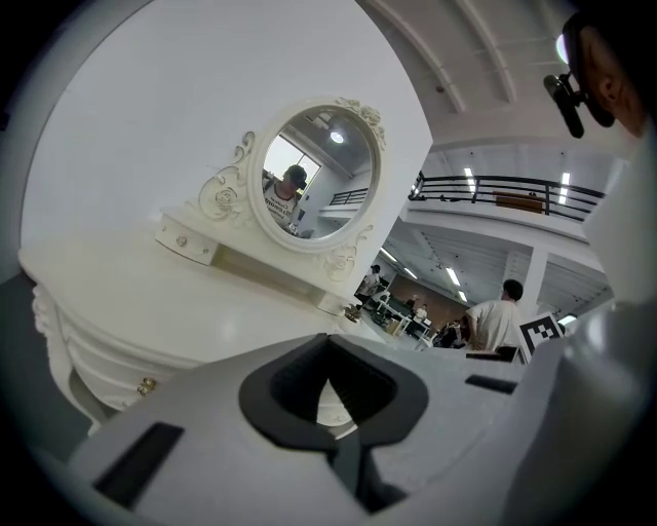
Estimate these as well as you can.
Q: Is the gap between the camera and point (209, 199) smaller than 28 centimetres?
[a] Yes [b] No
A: [b] No
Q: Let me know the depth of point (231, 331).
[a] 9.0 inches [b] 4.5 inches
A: [a] 9.0 inches
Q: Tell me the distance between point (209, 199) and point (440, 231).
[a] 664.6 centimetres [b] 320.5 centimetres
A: [b] 320.5 centimetres
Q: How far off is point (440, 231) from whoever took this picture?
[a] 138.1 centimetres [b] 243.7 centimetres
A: [b] 243.7 centimetres
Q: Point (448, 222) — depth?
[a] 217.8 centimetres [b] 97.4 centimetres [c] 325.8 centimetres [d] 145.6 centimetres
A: [a] 217.8 centimetres
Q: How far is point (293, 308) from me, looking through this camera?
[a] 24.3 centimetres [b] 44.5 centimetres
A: [b] 44.5 centimetres
